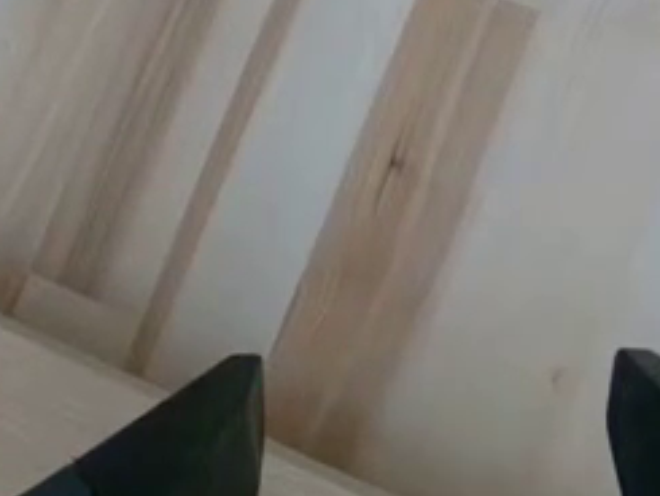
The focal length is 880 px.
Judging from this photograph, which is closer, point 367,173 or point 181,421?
point 181,421

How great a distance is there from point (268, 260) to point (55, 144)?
3.33 inches

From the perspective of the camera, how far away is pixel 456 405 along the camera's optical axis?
26.4 centimetres

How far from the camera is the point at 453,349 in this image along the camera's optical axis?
26.5 cm

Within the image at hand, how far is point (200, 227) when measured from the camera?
285mm

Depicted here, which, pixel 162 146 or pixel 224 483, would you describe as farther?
pixel 162 146

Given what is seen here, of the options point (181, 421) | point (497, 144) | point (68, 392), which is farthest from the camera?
point (497, 144)

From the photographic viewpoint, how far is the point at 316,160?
0.277 m

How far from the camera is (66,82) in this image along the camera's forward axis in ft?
0.978

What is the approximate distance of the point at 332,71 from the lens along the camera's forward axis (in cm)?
27.8

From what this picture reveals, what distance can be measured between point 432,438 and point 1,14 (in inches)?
8.00

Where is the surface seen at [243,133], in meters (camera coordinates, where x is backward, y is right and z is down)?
(-0.283, -0.027, -0.037)

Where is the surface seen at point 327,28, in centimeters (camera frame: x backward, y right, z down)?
(-27.9, -0.1, -7.0)

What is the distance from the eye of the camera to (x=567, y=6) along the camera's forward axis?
0.262m

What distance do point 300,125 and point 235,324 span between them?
0.218 feet

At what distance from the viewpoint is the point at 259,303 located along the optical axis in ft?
0.917

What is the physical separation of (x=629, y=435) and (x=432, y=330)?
0.169 meters

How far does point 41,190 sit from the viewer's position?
298 mm

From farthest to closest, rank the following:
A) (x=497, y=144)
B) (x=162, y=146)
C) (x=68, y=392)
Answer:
(x=162, y=146) → (x=497, y=144) → (x=68, y=392)

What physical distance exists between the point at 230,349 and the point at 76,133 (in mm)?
89

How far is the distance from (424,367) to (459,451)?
0.089 ft

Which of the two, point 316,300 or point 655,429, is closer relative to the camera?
point 655,429

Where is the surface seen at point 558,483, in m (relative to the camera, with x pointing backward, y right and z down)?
(-0.257, 0.068, 0.069)
